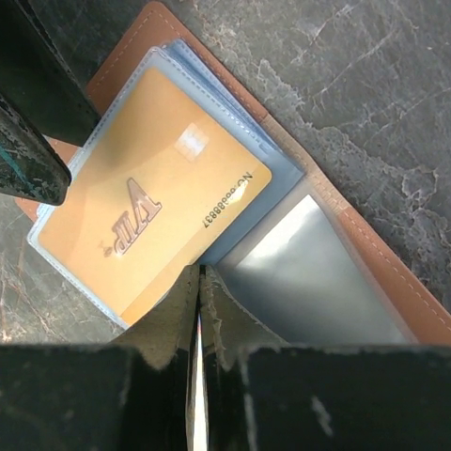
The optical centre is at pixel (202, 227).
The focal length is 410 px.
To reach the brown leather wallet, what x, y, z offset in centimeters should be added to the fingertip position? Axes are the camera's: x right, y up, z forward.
[-1.5, 8.7, -0.5]
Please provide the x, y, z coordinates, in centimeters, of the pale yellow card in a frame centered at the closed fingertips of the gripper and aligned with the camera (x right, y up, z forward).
[-1.0, 3.4, -0.9]
